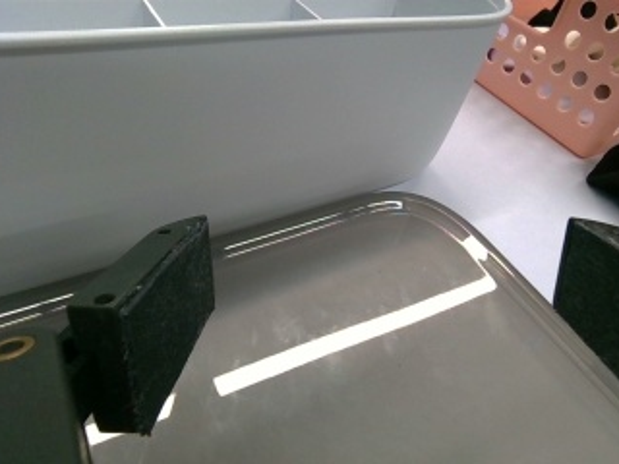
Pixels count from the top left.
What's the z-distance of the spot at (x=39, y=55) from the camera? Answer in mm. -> 83 mm
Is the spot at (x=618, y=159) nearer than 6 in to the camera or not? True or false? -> false
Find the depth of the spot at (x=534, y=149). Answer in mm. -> 237 mm
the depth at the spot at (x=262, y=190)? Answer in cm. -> 14 cm
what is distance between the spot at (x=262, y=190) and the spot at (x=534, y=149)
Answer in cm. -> 18 cm
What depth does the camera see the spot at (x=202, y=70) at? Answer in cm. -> 10 cm
